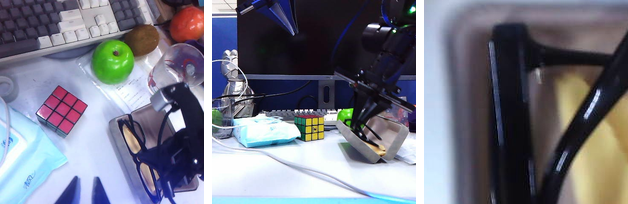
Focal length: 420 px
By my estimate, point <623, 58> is 8 cm from the camera.
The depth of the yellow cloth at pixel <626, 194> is 10 cm.
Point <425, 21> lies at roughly 17 cm from the camera.
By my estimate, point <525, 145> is 8 cm from the camera.
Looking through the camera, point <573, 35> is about 13 cm away.
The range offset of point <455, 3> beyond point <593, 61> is 6 cm.
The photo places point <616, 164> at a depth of 10 cm.
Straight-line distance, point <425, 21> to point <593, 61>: 9 cm.
